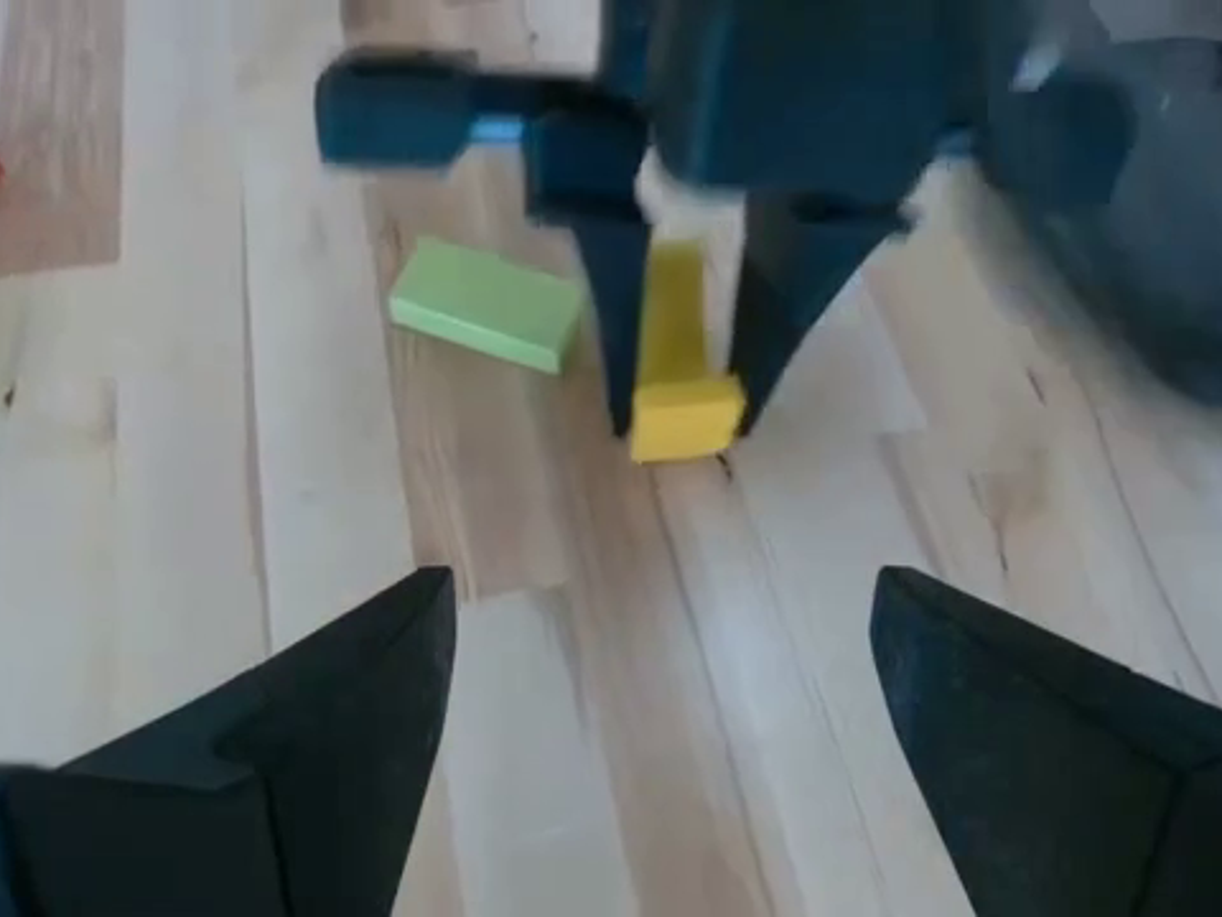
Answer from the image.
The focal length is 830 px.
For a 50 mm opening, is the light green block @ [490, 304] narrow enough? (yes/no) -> yes
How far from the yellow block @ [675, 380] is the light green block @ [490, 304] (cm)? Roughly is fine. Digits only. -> 7
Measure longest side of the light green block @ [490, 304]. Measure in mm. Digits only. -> 63
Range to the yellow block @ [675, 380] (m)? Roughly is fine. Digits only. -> 0.24
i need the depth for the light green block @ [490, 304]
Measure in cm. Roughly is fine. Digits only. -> 27
